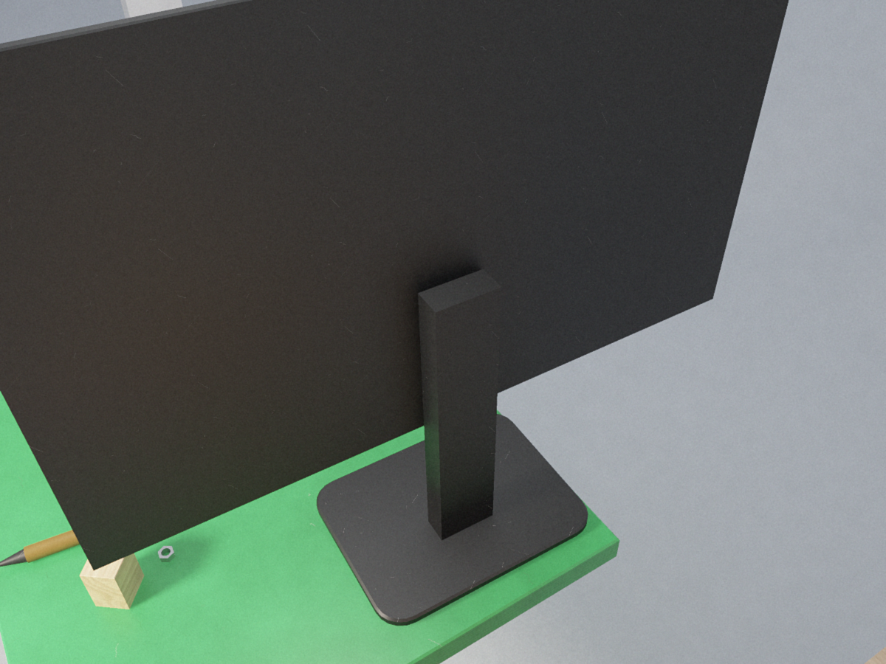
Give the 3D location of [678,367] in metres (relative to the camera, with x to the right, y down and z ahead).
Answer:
(0.514, 0.077, 1.817)

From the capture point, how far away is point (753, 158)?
2.486m

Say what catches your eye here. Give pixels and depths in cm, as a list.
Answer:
- monitor [354,254]: 54.5 cm

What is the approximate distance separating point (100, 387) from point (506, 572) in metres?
0.396

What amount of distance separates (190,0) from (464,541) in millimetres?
3429

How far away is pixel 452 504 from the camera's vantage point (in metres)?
0.729

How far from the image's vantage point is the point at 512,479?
80.6 centimetres

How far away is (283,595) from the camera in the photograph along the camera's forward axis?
2.384 feet

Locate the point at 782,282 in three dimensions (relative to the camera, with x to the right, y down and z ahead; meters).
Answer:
(0.831, -0.122, 2.036)

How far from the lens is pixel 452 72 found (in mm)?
503

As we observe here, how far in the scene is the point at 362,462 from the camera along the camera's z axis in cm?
83.8

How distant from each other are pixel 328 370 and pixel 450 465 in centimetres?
15.7

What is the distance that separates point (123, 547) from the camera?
59.1 cm

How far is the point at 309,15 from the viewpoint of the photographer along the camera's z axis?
1.433 feet

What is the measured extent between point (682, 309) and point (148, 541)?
509 millimetres

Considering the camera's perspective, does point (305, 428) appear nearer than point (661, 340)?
Yes

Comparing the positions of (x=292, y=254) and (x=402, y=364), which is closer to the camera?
(x=292, y=254)

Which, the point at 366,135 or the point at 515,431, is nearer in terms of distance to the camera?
the point at 366,135
